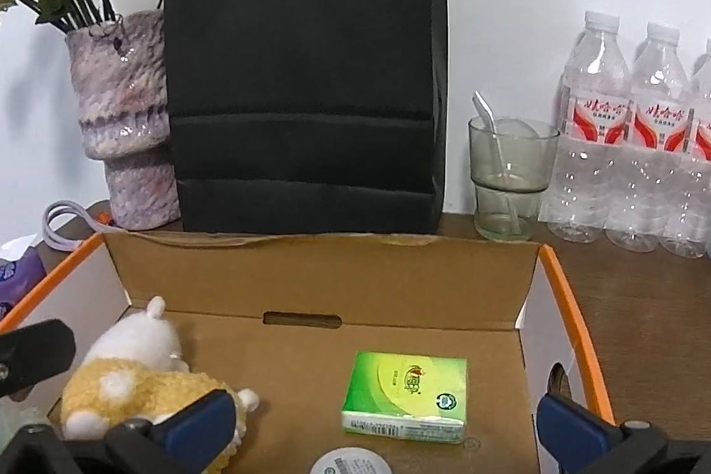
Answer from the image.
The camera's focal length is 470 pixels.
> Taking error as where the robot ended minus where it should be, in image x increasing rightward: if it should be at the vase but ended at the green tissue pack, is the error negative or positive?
positive
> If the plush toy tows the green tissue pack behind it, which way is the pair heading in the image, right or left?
left
